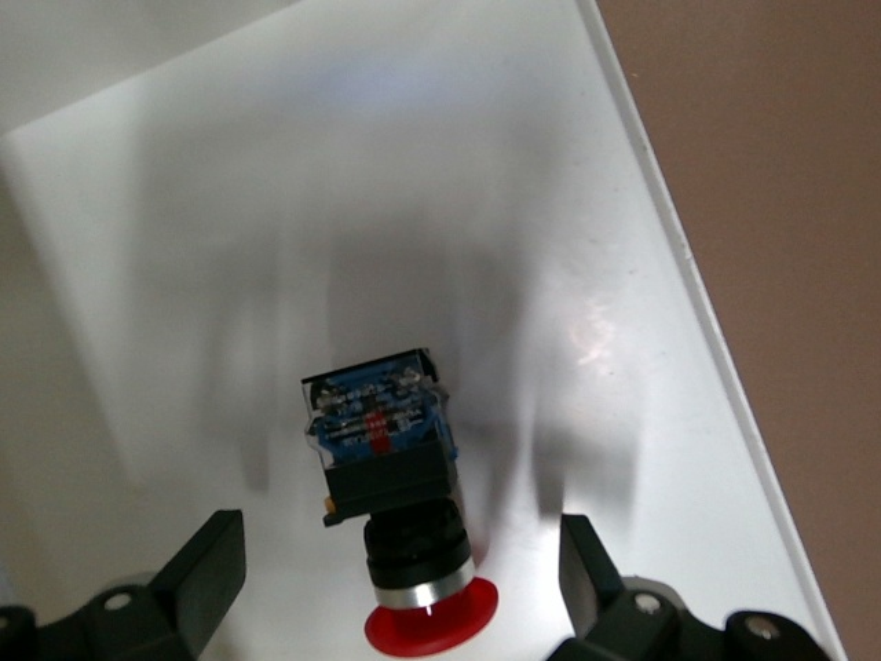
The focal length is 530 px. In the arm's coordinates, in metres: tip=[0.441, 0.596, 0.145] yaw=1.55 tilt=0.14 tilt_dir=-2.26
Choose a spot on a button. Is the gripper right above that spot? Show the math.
Button: pixel (393, 511)
Where the gripper would land: (408, 526)
Error right in the image ≈ 0.000 m
Error up in the image ≈ 0.013 m
Image right, in the arm's axes = (cos(yaw), sin(yaw)) = (cos(1.55), sin(1.55)) = (0.021, 1.000)
Image up, in the arm's axes = (-sin(yaw), cos(yaw)) = (-1.000, 0.021)
Move = error right * image right + error up * image up = 0.000 * (0.021, 1.000) + 0.013 * (-1.000, 0.021) = (-0.013, 0.000) m
New position = tip + move = (0.441, 0.596) + (-0.013, 0.000) = (0.428, 0.596) m
Distance to move = sqrt((-0.013)^2 + 0.000^2) = 0.013 m
Lined up (within 0.02 m)? 0.013 < 0.02, so yes
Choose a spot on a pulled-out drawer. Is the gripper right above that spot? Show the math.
Pulled-out drawer: pixel (208, 233)
Where the gripper would land: (408, 526)
Error right in the image ≈ -0.065 m
Error up in the image ≈ 0.093 m
Image right, in the arm's axes = (cos(yaw), sin(yaw)) = (cos(1.55), sin(1.55)) = (0.021, 1.000)
Image up, in the arm's axes = (-sin(yaw), cos(yaw)) = (-1.000, 0.021)
Move = error right * image right + error up * image up = -0.065 * (0.021, 1.000) + 0.093 * (-1.000, 0.021) = (-0.094, -0.063) m
New position = tip + move = (0.441, 0.596) + (-0.094, -0.063) = (0.347, 0.533) m
Distance to move = sqrt((-0.094)^2 + (-0.063)^2) = 0.113 m
Lined up (within 0.02 m)? 0.113 >= 0.02, so no
